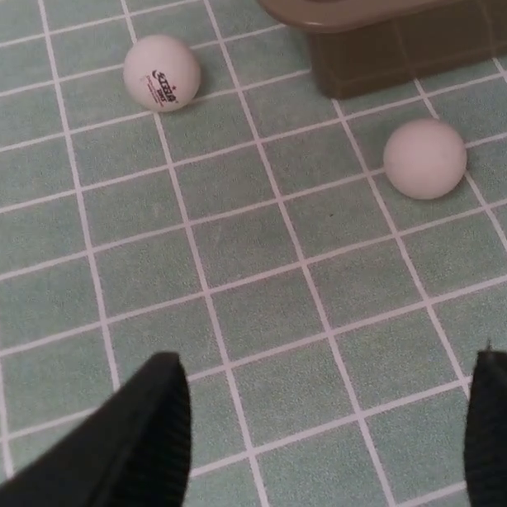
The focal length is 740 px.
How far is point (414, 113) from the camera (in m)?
0.404
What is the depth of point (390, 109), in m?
0.406
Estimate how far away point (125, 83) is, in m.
0.421
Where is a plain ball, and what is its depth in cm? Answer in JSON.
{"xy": [425, 153], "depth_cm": 34.8}
